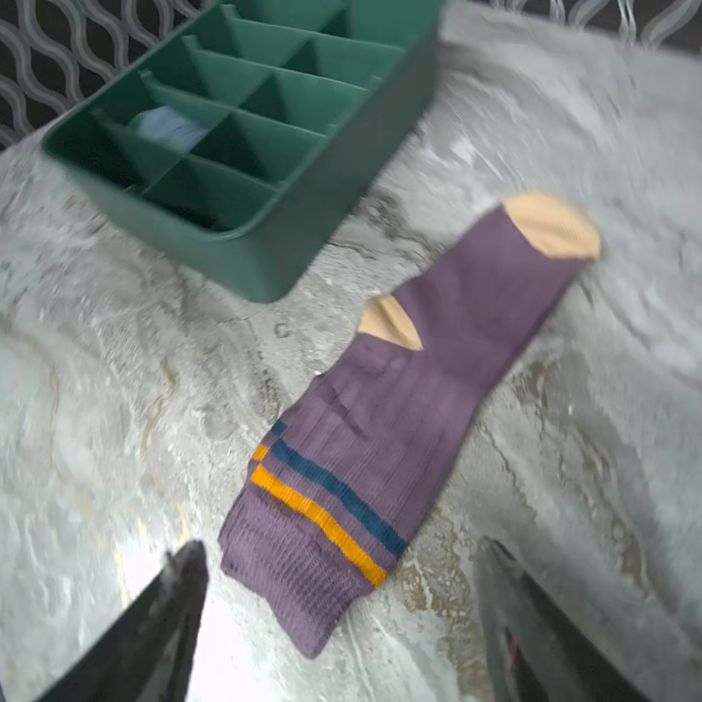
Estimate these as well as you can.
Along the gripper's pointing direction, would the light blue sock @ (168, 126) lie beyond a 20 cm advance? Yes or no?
yes
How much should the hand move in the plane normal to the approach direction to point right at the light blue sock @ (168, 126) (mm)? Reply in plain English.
The in-plane displacement from the gripper axis to the light blue sock @ (168, 126) amounts to 151 mm to the left and 90 mm up.
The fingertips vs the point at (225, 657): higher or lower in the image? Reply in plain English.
The fingertips are higher in the image.
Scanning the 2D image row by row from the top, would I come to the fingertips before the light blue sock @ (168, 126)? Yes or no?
No.
